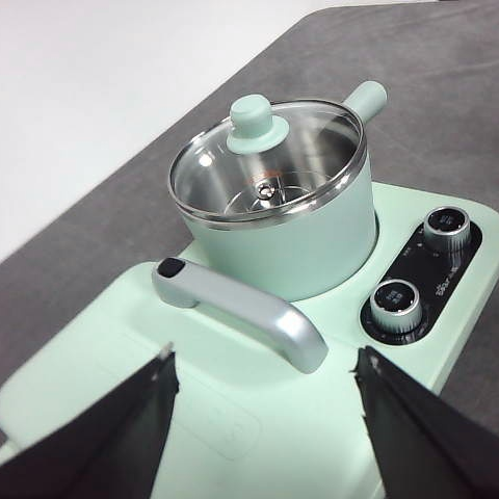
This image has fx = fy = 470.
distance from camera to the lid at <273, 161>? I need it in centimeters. It's about 37.7 centimeters away.
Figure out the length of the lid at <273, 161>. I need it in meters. That's around 0.155 meters.
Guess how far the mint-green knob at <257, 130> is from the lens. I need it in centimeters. 34.5 centimeters or so.
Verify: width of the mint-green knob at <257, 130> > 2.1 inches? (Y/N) N
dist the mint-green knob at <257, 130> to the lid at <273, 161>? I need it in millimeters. I'd say 38 millimeters.
